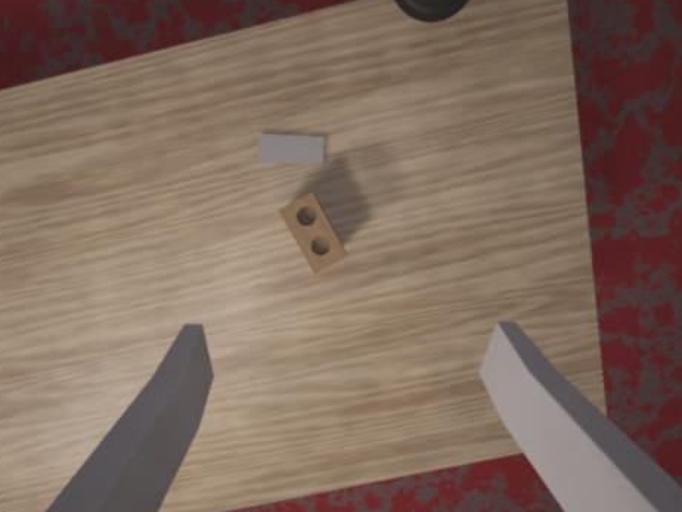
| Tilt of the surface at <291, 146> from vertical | 90 deg |
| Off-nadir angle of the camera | 9 deg |
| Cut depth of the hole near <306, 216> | 0.6 in |
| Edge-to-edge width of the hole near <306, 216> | 0.7 in |
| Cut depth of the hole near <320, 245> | 0.4 in |
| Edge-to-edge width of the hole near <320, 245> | 0.7 in |
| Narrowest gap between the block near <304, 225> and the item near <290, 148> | 1.2 in |
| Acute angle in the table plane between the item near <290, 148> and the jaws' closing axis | 3 deg |
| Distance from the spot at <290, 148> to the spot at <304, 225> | 3.8 in |
